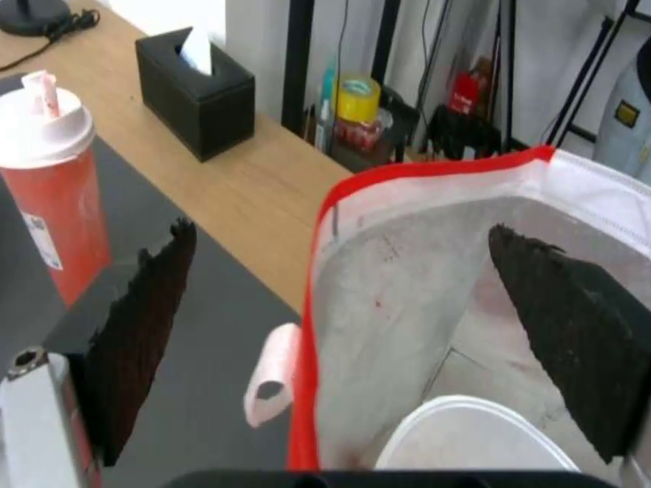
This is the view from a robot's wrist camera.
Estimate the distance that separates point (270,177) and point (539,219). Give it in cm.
48
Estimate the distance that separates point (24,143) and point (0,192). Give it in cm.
31
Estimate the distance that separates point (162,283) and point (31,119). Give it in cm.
31
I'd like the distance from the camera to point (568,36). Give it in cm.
230
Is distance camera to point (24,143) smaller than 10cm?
No
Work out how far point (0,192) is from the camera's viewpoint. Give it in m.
0.51
